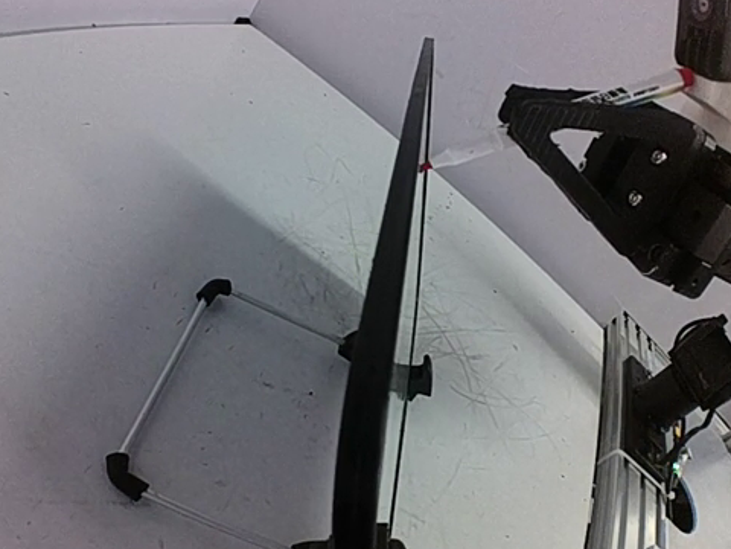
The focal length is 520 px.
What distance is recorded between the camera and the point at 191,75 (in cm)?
53.4

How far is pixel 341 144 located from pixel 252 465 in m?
0.43

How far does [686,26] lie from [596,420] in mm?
438

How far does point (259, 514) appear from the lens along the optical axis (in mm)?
250

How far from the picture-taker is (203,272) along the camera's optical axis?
34.7 cm

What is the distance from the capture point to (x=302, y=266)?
41.3cm

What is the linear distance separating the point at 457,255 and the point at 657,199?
15.11 inches

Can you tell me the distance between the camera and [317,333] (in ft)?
1.22

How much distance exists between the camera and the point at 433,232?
23.06 inches

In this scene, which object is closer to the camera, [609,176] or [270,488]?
[609,176]

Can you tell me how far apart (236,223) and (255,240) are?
0.069ft

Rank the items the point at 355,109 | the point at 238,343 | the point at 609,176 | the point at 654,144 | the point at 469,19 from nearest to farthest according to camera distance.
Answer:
the point at 654,144, the point at 609,176, the point at 238,343, the point at 469,19, the point at 355,109

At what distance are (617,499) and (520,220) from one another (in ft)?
1.34

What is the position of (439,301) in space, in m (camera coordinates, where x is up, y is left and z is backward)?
(-0.025, -0.070, -0.492)

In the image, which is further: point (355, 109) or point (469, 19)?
point (355, 109)

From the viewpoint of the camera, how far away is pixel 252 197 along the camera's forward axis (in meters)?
0.44

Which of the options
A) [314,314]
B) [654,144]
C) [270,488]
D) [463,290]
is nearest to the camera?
[654,144]

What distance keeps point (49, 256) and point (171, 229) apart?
0.318ft

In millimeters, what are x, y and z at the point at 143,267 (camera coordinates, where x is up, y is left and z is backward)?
(5, 145, -320)

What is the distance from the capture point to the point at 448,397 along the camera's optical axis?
404 mm

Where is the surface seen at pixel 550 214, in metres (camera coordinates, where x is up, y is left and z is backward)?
(0.085, -0.257, -0.688)

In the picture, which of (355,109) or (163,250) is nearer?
(163,250)

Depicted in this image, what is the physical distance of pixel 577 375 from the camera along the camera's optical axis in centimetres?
55.4
